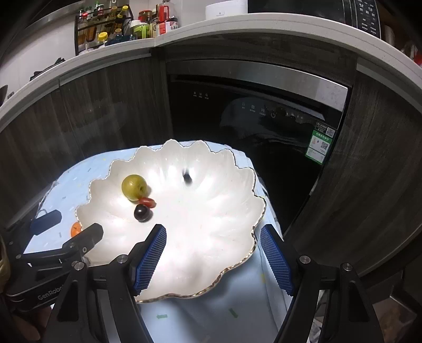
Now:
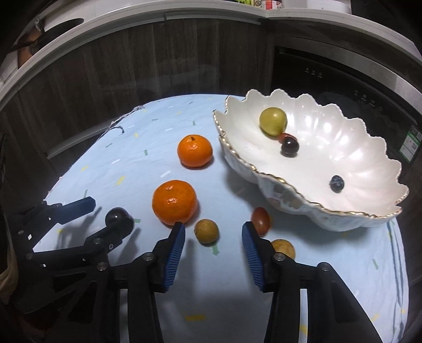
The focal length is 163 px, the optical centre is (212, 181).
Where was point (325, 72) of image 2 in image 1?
[211, 91]
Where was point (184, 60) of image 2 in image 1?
[83, 119]
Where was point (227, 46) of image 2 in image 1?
[119, 92]
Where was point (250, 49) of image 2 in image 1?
[143, 85]
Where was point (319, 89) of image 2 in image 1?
[209, 111]
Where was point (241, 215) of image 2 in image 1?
hidden
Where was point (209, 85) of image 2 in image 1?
[111, 135]
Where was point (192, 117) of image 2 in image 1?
[86, 189]
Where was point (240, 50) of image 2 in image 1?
[133, 90]
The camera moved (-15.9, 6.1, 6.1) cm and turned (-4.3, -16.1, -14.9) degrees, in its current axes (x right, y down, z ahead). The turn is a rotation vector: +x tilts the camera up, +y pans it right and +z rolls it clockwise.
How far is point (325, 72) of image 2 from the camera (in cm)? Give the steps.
In image 1: (211, 91)
Lens distortion: too large to triangulate
Depth ≈ 31.1 cm
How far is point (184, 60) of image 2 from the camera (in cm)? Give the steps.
In image 1: (83, 119)
Lens distortion: too large to triangulate
Depth ≈ 42.6 cm
